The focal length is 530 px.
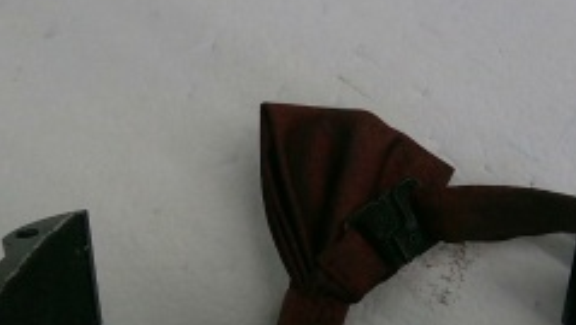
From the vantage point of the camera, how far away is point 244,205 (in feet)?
0.516

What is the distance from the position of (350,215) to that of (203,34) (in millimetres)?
85

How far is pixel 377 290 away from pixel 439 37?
0.291 feet

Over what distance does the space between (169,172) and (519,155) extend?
0.107m

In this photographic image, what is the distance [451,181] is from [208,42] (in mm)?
92

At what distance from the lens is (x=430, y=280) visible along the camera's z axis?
0.146 metres

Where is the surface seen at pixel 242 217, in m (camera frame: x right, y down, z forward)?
(-0.014, 0.017, 0.156)

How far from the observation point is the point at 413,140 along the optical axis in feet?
0.511

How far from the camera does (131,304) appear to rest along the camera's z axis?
0.145 metres

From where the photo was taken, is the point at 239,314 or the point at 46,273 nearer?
the point at 46,273

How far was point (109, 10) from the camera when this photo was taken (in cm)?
18.7

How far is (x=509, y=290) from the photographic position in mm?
145

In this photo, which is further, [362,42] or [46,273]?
[362,42]

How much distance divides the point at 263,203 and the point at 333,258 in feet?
0.107

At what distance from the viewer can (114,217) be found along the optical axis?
156mm

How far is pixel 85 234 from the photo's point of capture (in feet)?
0.300

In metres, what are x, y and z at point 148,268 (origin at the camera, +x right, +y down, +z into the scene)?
(-0.041, 0.031, 0.150)

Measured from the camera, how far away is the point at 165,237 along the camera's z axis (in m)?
0.153

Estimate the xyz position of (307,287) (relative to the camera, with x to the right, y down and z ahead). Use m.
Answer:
(0.005, 0.033, 0.135)

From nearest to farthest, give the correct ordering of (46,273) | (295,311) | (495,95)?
(46,273), (295,311), (495,95)

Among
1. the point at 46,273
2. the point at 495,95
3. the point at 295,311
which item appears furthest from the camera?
the point at 495,95

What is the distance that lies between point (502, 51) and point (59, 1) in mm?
154
